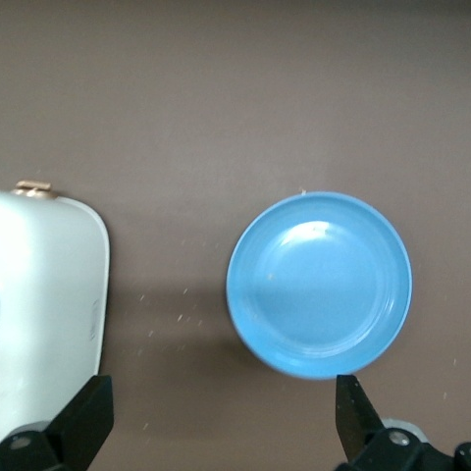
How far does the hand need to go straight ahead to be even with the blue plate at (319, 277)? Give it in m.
Looking down the gripper's axis, the fingertips are behind the blue plate at (319, 277) by 0.26 metres.

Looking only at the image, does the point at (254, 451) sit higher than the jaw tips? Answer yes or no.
No.

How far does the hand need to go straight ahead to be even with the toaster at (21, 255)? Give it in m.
Looking down the gripper's axis, the fingertips are behind the toaster at (21, 255) by 0.10 metres.

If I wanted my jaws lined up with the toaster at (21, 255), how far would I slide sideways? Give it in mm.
The lateral offset of the toaster at (21, 255) from the gripper fingertips is 145 millimetres left.

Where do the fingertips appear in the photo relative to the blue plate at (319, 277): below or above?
In the photo, the fingertips are below the blue plate at (319, 277).

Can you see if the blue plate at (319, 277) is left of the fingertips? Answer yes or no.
no

